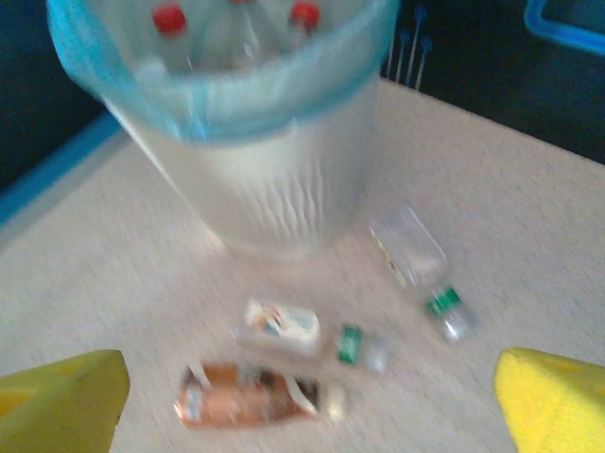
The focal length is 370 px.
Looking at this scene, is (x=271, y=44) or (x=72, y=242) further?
(x=72, y=242)

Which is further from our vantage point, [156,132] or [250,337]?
[250,337]

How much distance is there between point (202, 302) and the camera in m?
0.464

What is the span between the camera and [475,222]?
1.589 feet

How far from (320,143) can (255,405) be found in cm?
25.1

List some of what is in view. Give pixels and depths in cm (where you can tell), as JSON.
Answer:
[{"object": "clear green-capped bottle", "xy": [312, 335]}, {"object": "orange bottle", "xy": [250, 404], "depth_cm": 35.2}]

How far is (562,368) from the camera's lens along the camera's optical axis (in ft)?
0.254

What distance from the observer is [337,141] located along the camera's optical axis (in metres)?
0.304

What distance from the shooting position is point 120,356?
90 mm

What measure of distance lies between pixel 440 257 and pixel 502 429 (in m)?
0.182

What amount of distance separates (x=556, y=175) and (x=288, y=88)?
0.460 meters

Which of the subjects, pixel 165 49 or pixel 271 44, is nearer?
pixel 165 49

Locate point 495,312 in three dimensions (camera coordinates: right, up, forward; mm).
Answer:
(222, -96, 425)

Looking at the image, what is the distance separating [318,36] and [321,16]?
0.80 inches

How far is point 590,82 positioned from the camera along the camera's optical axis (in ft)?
1.466

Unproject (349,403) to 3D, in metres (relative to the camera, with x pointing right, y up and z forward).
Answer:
(0.048, -0.185, 0.392)

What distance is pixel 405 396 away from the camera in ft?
1.279

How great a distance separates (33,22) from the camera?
1.706 feet
